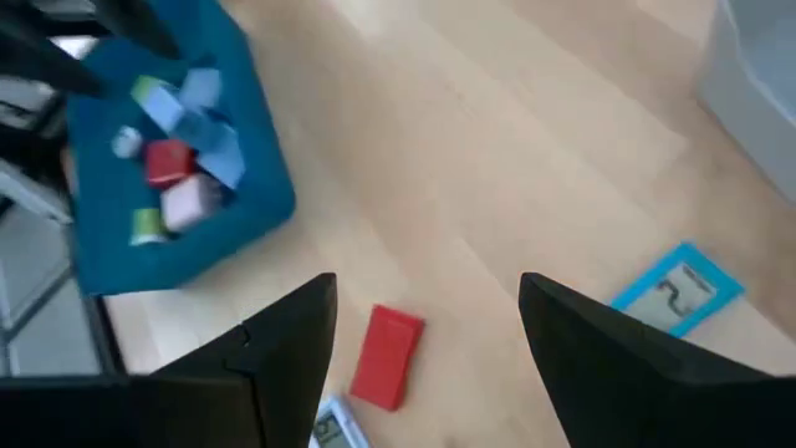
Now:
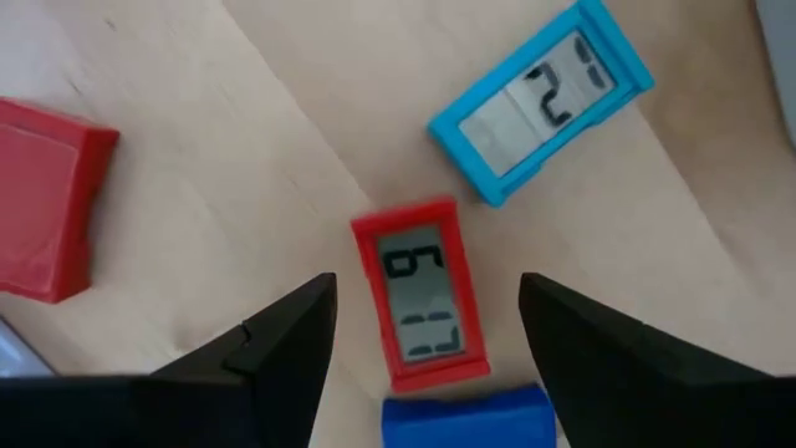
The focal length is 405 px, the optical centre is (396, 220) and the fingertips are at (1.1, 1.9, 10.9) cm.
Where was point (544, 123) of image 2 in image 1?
[673, 313]
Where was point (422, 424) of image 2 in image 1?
out of view
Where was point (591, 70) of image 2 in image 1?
[698, 283]
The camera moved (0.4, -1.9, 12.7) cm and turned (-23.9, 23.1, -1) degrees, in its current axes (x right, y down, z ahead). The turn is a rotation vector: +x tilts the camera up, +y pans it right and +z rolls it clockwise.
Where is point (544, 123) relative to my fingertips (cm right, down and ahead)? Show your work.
Match in image 1: (673, 313)
Lens distortion: small
Corrected for the turn = (673, 313) rotated by (23.9, -23.1, 1) degrees = (474, 141)
Disparity in x = 474 - 544 = -70 px
Pixels from centre = 474 - 396 = 78 px
Depth = (focal length * move right - pixels from centre * move ahead) / disparity = (405 * 0.4 - 78 * 12.7) / (-70) = (162 - 990.6) / (-70) = -828.6 / (-70) = 11.8 cm
Right of the camera = (x - centre x) * depth / focal length = (544 - 396) * 11.8 / 405 = 4.3 cm
Down from the camera = (y - centre y) * depth / focal length = (123 - 220) * 11.8 / 405 = -2.8 cm
From the fingertips = (right, down, depth) - fingertips = (4.3, -2.8, 11.8) - (1.1, 1.9, 10.9) = (3.2, -4.7, 0.9) cm
Between the fingers? no
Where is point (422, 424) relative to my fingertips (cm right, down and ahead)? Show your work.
Match in image 1: out of view, so can't triangulate
Depth by eye ~ 14.1 cm
Right of the camera = (x - centre x) * depth / focal length = (422 - 396) * 14.1 / 405 = 0.9 cm
Down from the camera = (y - centre y) * depth / focal length = (424 - 220) * 14.1 / 405 = 7.1 cm
From the fingertips = (right, down, depth) - fingertips = (0.9, 7.1, 14.1) - (1.1, 1.9, 10.9) = (-0.2, 5.2, 3.2) cm
Between the fingers? no
